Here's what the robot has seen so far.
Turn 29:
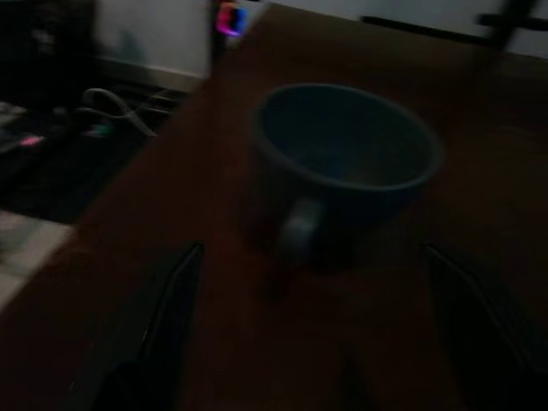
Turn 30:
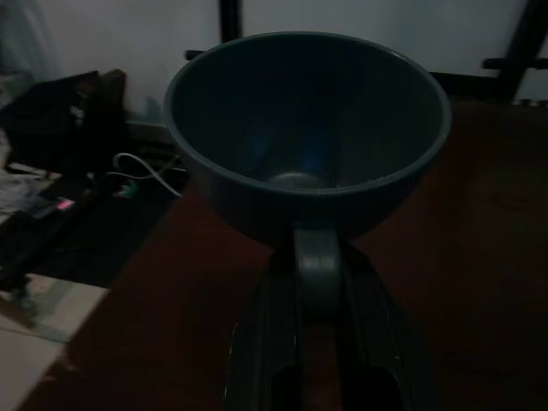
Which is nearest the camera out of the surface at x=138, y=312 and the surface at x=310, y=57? The surface at x=310, y=57
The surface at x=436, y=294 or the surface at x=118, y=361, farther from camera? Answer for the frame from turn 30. The surface at x=436, y=294
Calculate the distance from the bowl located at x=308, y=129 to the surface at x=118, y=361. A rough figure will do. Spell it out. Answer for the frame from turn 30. One hundred sixty-one millimetres
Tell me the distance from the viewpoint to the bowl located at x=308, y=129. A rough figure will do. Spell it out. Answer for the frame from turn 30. One hundred seventy millimetres
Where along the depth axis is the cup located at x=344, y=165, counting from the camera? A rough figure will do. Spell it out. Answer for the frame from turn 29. Two hundred twenty-six millimetres
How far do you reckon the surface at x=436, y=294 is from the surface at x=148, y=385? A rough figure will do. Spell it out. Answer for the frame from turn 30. One hundred eighty-eight millimetres
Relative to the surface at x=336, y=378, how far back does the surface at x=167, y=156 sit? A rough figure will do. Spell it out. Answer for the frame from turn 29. Ninety-seven millimetres
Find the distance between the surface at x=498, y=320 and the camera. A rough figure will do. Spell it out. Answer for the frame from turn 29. Seventy-two millimetres
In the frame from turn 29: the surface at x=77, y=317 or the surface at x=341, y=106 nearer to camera The surface at x=77, y=317
